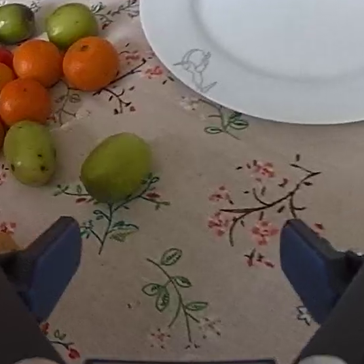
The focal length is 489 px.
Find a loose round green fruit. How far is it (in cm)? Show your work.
Location: (116, 166)
Edges: (90, 194), (146, 143)
Size in pixels = sqrt((146 - 90)^2 + (194 - 143)^2) = 76 px
True size: about 3.6 cm
Depth = focal length * true size / size in pixels = 489 * 3.6 / 76 = 23.2 cm
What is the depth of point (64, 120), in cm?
27.5
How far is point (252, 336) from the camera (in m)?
0.18
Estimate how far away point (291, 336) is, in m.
0.18
